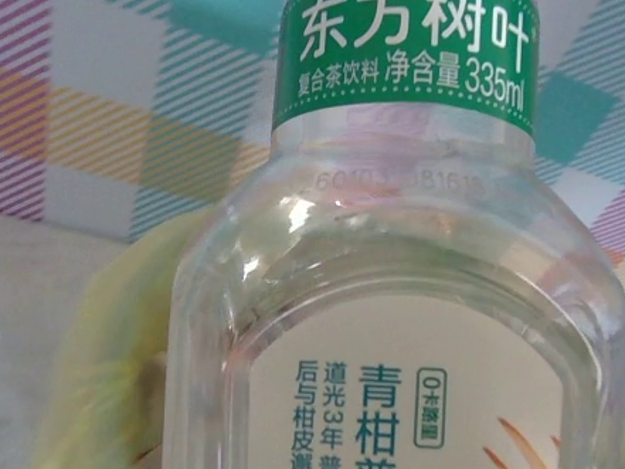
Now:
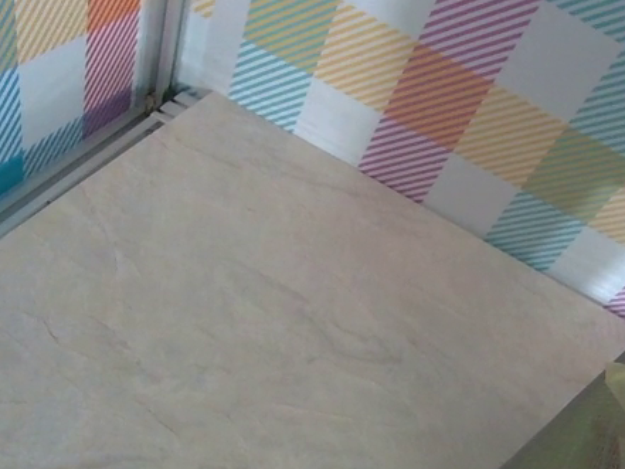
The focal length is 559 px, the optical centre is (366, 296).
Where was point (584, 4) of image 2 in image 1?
out of view
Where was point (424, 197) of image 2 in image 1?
[41, 214]
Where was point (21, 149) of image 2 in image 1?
out of view
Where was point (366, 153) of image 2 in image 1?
out of view
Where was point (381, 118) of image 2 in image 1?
out of view
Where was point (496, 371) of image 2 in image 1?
hidden
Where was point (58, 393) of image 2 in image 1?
out of view
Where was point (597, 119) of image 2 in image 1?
[177, 102]
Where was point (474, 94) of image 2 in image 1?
[34, 97]
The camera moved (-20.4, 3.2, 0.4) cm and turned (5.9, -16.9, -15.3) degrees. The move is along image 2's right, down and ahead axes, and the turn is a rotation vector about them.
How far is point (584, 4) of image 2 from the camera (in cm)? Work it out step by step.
In image 1: out of view, so can't triangulate
Estimated depth ≈ 49.8 cm
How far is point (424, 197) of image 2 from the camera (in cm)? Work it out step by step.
In image 1: (41, 214)
Lens distortion: small
Without the rotation = (41, 214) rotated by (-5.9, 16.9, 15.3) degrees = (256, 225)
Shift in x = 256 - 424 = -168 px
Pixels from centre = 256 - 366 = -110 px
Depth = (focal length · move right - pixels from centre · move ahead) / shift = (559 · (-20.4) - (-110) · 0.4) / (-168) = (-11403.6 - (-44)) / (-168) = -11359.6 / (-168) = 67.6 cm
